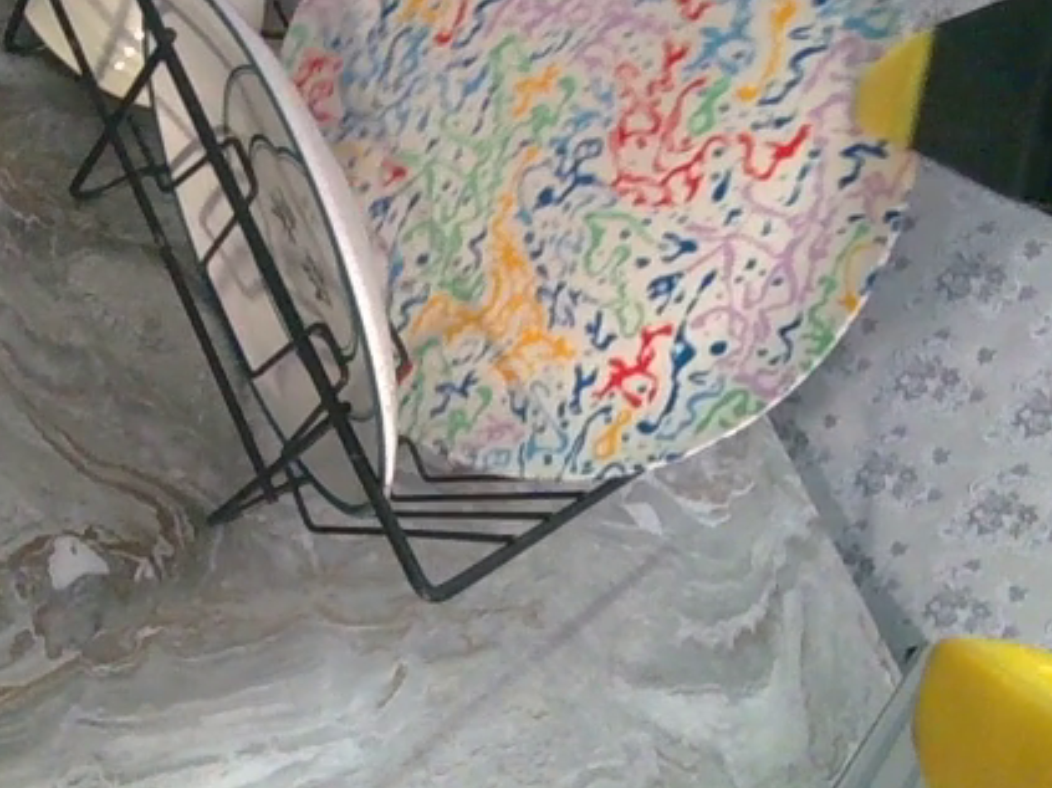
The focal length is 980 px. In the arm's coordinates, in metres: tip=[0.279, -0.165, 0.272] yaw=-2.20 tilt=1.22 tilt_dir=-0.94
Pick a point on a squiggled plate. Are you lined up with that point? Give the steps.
Squiggled plate: pixel (578, 53)
Where the gripper would land if it went straight down: left of the image
Error right in the image: about 0.122 m
Error up in the image: about 0.264 m
Image right, in the arm's axes = (cos(yaw), sin(yaw)) = (cos(-2.20), sin(-2.20)) = (-0.589, -0.808)
Image up, in the arm's axes = (-sin(yaw), cos(yaw)) = (0.808, -0.589)
Move = error right * image right + error up * image up = 0.122 * (-0.589, -0.808) + 0.264 * (0.808, -0.589) = (0.141, -0.254) m
Target = tip + move = (0.279, -0.165) + (0.141, -0.254) = (0.420, -0.419) m
Distance to move = sqrt(0.141^2 + (-0.254)^2) = 0.291 m
Lined up (within 0.02 m)? 0.291 >= 0.02, so no
